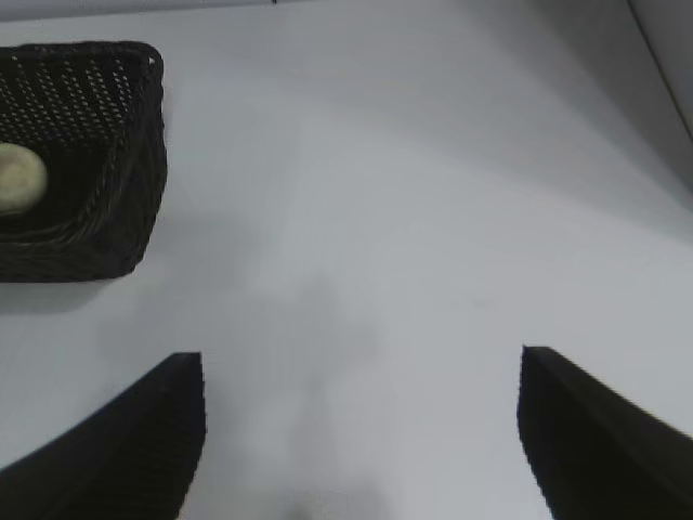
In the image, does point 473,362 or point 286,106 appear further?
point 286,106

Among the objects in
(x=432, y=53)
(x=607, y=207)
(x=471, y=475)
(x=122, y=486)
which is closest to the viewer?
(x=122, y=486)

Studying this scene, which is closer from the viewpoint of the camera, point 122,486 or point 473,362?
point 122,486

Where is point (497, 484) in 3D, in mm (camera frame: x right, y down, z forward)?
(83, 133, 314)

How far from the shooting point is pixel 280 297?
0.404 m

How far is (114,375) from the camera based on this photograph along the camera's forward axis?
1.224 feet

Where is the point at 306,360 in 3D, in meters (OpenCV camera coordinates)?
(-0.029, 0.075, 0.372)

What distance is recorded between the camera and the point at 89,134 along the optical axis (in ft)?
1.605

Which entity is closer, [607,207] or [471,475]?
[471,475]

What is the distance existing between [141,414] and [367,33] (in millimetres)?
596

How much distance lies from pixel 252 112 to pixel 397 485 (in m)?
0.365

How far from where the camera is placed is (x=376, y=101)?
541 mm

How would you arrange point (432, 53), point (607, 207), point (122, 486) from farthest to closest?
point (432, 53) > point (607, 207) > point (122, 486)

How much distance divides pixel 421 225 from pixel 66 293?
274 mm

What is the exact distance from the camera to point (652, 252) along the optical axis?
40.8 cm

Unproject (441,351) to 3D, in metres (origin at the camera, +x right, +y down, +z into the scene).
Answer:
(0.060, 0.069, 0.369)

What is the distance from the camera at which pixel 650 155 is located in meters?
0.473

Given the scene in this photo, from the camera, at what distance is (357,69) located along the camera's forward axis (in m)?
0.576

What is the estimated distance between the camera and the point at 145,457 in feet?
0.301

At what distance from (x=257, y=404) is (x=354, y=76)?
355 millimetres

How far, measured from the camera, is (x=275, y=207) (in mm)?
457

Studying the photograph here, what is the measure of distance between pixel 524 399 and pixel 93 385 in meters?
0.330

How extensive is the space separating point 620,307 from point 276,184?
280 millimetres
